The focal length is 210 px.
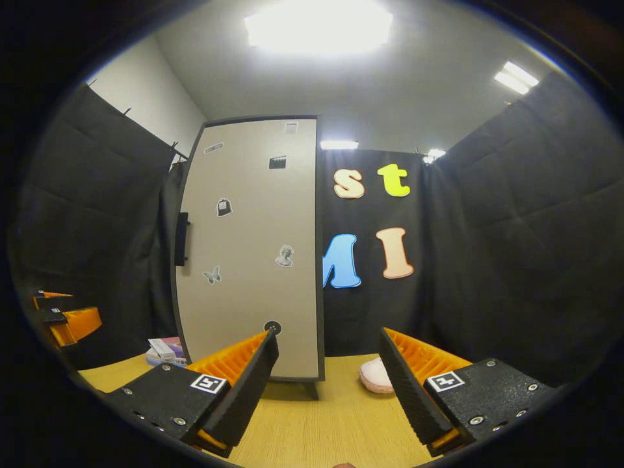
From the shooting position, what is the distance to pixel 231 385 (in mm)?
77

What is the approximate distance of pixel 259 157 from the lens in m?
0.51

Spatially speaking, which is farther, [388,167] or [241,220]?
[388,167]

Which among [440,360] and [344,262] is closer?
[440,360]

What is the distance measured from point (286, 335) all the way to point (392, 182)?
3.876 ft

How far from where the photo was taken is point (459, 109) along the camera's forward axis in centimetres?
166.2

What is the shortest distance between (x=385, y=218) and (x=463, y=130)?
2420mm

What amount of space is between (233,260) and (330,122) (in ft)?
9.03

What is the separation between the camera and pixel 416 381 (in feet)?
0.23

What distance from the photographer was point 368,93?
6.071 ft

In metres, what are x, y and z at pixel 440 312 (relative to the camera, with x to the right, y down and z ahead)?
(0.540, 0.378, 0.706)

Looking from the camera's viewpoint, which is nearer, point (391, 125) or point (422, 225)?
point (422, 225)

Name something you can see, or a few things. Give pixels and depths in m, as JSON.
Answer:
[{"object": "cabinet", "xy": [248, 253], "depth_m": 0.467}]

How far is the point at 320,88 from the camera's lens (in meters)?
1.86

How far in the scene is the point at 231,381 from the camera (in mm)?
81

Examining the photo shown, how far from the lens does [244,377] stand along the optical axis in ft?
0.28

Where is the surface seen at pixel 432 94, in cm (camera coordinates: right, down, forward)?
(136.4, -189.6, 160.8)

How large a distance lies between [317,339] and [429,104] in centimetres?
287.0
